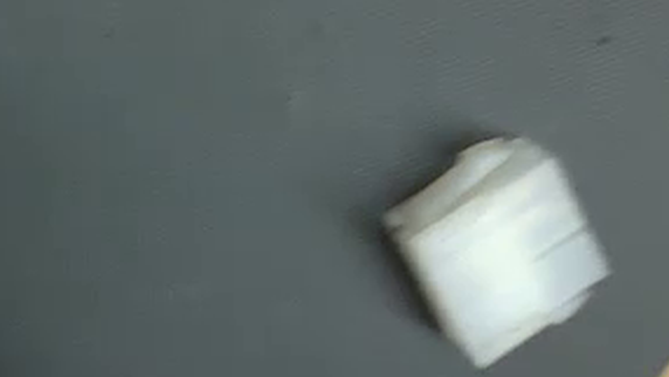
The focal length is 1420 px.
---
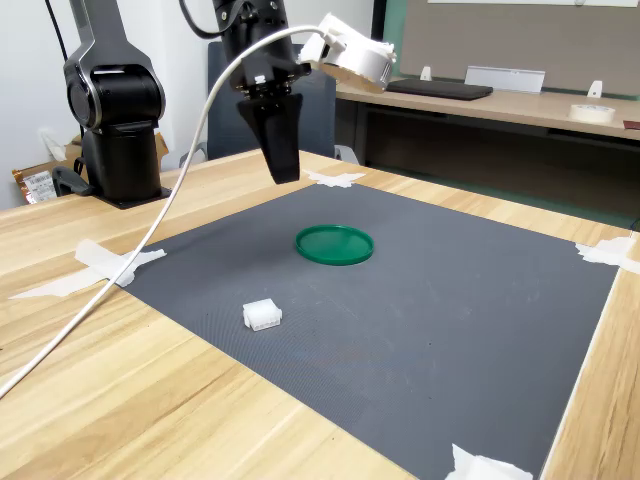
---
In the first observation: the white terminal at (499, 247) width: 2.7 centimeters
